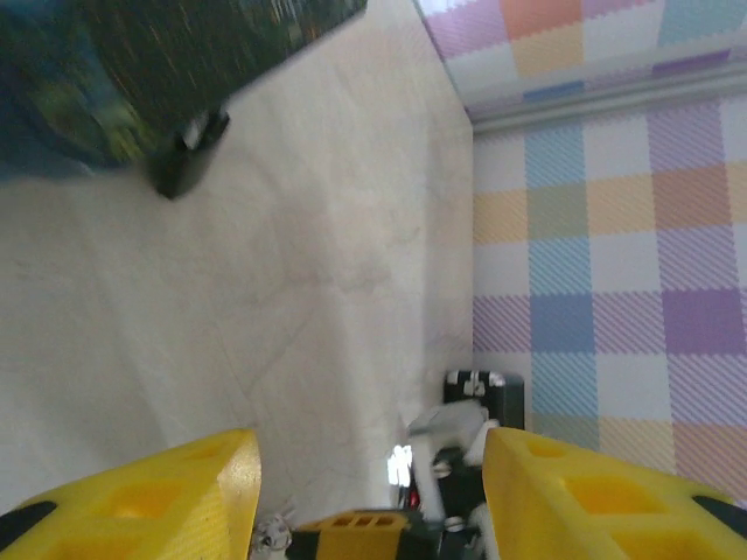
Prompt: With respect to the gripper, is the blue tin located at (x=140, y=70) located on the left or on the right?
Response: left

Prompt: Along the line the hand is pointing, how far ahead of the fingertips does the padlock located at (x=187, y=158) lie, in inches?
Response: 4.0in

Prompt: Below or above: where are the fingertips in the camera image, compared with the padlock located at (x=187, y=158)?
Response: below

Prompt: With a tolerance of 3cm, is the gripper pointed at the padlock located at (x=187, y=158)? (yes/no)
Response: no

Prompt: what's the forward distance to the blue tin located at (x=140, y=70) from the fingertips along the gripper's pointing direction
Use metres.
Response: 0.034m

